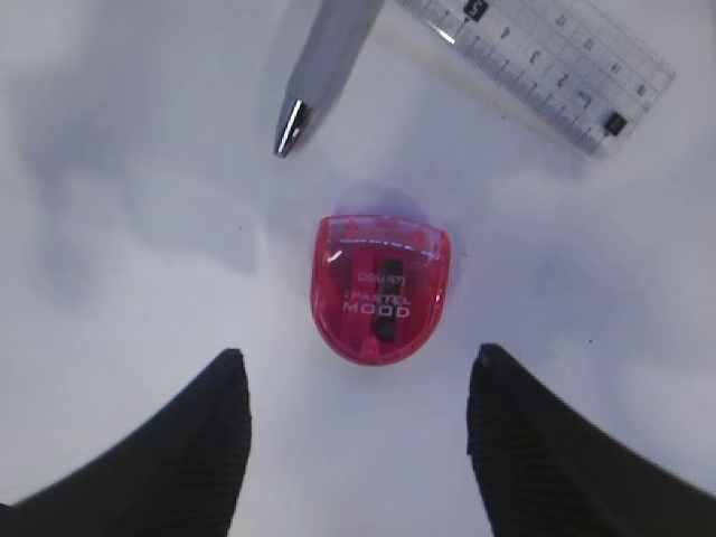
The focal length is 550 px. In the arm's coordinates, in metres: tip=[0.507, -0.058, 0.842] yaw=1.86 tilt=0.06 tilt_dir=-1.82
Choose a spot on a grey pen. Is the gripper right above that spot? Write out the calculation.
Grey pen: at (344, 21)
Where the gripper would land: (358, 304)
Offset right in the picture ≈ -0.004 m
Offset up in the picture ≈ 0.069 m
Picture right, in the arm's axes = (cos(yaw), sin(yaw)) = (cos(1.86), sin(1.86)) = (-0.285, 0.958)
Picture up, in the arm's axes = (-sin(yaw), cos(yaw)) = (-0.958, -0.285)
Move = offset right × picture right + offset up × picture up = -0.004 × (-0.285, 0.958) + 0.069 × (-0.958, -0.285) = (-0.065, -0.023) m
Target = tip + move = (0.507, -0.058) + (-0.065, -0.023) = (0.442, -0.081) m
Distance to move = √((-0.065)² + (-0.023)²) = 0.069 m
Lined up (within 0.02 m)? 0.069 ≥ 0.02, so no
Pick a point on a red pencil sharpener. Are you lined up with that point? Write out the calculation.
Red pencil sharpener: at (382, 267)
Where the gripper would land: (358, 304)
Offset right in the picture ≈ 0.006 m
Offset up in the picture ≈ 0.010 m
Picture right, in the arm's axes = (cos(yaw), sin(yaw)) = (cos(1.86), sin(1.86)) = (-0.285, 0.958)
Picture up, in the arm's axes = (-sin(yaw), cos(yaw)) = (-0.958, -0.285)
Move = offset right × picture right + offset up × picture up = 0.006 × (-0.285, 0.958) + 0.010 × (-0.958, -0.285) = (-0.011, 0.003) m
Target = tip + move = (0.507, -0.058) + (-0.011, 0.003) = (0.496, -0.055) m
Distance to move = √((-0.011)² + 0.003²) = 0.011 m
Lined up (within 0.02 m)? 0.011 < 0.02, so yes
